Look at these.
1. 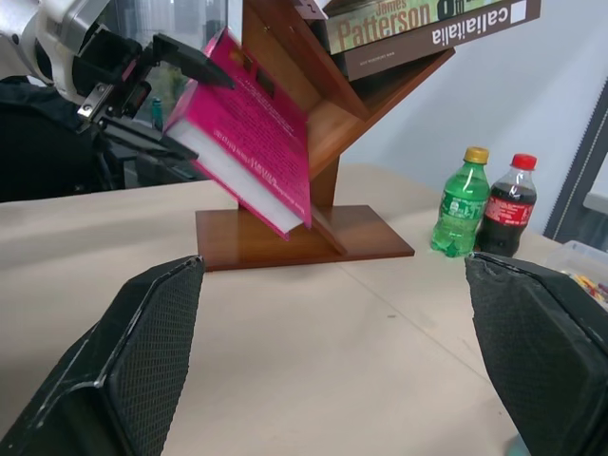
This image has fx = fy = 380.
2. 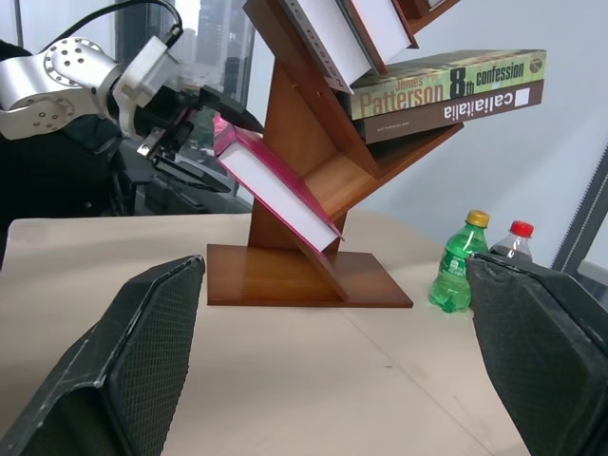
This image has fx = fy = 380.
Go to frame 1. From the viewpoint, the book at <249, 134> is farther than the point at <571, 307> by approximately 34 cm.
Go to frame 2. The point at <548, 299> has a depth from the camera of 7 cm.
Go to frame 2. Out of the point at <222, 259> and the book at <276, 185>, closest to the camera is the book at <276, 185>.
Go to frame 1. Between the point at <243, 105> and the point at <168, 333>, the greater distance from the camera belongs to the point at <243, 105>.
